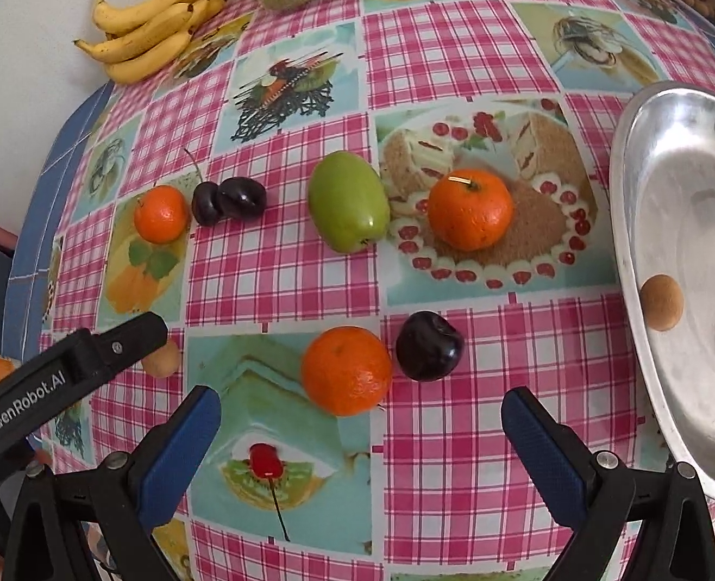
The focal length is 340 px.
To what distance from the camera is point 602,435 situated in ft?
0.36

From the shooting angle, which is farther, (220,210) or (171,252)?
(171,252)

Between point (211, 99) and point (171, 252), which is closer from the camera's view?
point (171, 252)

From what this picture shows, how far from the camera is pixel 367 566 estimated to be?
12.2 centimetres

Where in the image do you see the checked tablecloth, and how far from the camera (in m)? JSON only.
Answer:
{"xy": [430, 61], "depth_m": 0.181}

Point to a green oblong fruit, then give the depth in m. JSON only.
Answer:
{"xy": [349, 199], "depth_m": 0.137}

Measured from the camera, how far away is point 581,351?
121 millimetres

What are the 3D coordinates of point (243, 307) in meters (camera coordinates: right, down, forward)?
(-0.063, 0.009, 0.176)

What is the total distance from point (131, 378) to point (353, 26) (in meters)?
0.32

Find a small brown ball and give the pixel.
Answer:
[662,301]

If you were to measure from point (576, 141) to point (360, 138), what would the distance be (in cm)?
12.5

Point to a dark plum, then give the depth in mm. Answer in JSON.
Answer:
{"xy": [430, 347], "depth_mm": 123}

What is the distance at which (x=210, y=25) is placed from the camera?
0.30m

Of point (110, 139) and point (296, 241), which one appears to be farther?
point (110, 139)

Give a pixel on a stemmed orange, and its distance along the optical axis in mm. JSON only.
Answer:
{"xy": [470, 210], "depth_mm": 123}

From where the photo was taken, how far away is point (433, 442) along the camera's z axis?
13.2 cm

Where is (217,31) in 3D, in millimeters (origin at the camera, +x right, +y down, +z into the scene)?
(-170, -315, 288)

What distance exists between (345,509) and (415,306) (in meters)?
0.10

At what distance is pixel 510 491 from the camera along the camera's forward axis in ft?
0.38

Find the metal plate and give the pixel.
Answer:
(649, 148)

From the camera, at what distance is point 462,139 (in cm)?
16.1

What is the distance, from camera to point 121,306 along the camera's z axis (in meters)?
0.21

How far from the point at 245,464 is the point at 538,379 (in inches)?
5.95
